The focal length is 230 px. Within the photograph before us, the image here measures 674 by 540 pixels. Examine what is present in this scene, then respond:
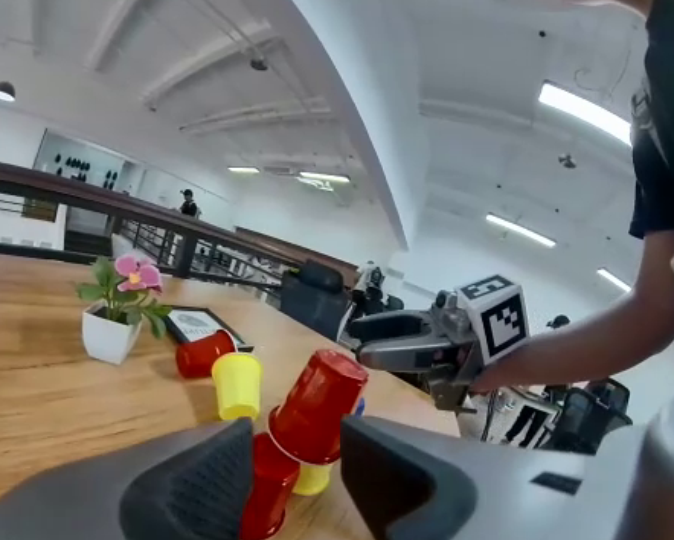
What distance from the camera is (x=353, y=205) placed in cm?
537.2

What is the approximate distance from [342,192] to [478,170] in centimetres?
290.7

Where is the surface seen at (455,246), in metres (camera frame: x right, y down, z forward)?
(2.403, -0.519, 4.646)

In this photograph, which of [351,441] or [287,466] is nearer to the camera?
[351,441]

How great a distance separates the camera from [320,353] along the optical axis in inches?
6.91

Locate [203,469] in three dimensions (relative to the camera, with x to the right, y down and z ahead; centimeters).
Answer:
(-3.8, 6.0, 4.6)

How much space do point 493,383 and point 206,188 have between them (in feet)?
22.436

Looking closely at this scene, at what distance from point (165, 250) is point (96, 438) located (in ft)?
12.744

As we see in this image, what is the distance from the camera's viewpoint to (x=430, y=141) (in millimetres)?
3294

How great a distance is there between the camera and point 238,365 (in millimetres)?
260

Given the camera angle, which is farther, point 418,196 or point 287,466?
point 418,196

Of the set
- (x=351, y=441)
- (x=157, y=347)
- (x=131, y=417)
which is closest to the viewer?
(x=351, y=441)

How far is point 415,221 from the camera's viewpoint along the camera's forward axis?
448.0 centimetres

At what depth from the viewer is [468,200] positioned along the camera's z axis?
4.265m

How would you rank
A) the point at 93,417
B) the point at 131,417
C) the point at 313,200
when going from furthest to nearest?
the point at 313,200
the point at 131,417
the point at 93,417

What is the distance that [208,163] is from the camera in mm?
5462

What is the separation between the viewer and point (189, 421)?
19.1 centimetres

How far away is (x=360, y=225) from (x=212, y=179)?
4.108 meters

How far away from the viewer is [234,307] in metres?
0.684

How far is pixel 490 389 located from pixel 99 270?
0.500 m

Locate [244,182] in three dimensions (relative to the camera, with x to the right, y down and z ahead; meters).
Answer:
(-2.416, -2.468, 5.876)

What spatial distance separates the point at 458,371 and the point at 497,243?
207.03 inches

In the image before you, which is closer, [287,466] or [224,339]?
[287,466]
